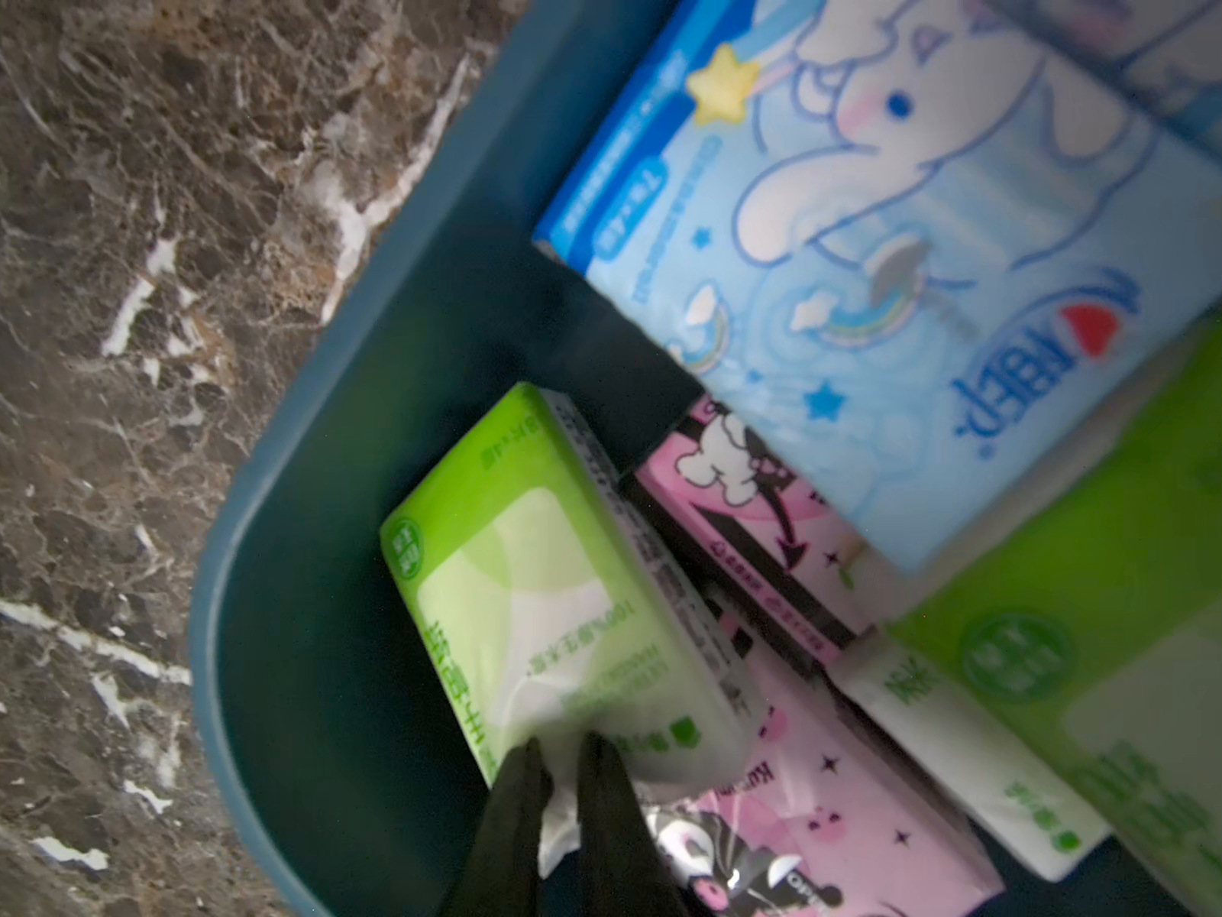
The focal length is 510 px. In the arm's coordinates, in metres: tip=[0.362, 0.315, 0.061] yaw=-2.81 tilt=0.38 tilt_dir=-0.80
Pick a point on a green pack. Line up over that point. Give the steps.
Green pack: at (541, 604)
Spot straight below the gripper: (557, 762)
Gap right in the image ≈ -0.003 m
Gap up in the image ≈ 0.028 m
Image right, in the arm's axes = (cos(yaw), sin(yaw)) = (cos(-2.81), sin(-2.81)) = (-0.946, -0.326)
Image up, in the arm's axes = (-sin(yaw), cos(yaw)) = (0.326, -0.946)
Move = gap right × image right + gap up × image up = -0.003 × (-0.946, -0.326) + 0.028 × (0.326, -0.946) = (0.012, -0.026) m
Goal = tip + move = (0.362, 0.315) + (0.012, -0.026) = (0.374, 0.289) m
Distance to move = √(0.012² + (-0.026)²) = 0.029 m
Lined up to begin with (within 0.02 m)? 0.029 ≥ 0.02, so no
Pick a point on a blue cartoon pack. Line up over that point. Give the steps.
Blue cartoon pack: at (898, 262)
Spot straight below the gripper: (557, 762)
Gap right in the image ≈ 0.044 m
Gap up in the image ≈ 0.078 m
Image right, in the arm's axes = (cos(yaw), sin(yaw)) = (cos(-2.81), sin(-2.81)) = (-0.946, -0.326)
Image up, in the arm's axes = (-sin(yaw), cos(yaw)) = (0.326, -0.946)
Move = gap right × image right + gap up × image up = 0.044 × (-0.946, -0.326) + 0.078 × (0.326, -0.946) = (-0.016, -0.088) m
Goal = tip + move = (0.362, 0.315) + (-0.016, -0.088) = (0.346, 0.227) m
Distance to move = √((-0.016)² + (-0.088)²) = 0.089 m
Lined up to begin with (within 0.02 m)? 0.089 ≥ 0.02, so no
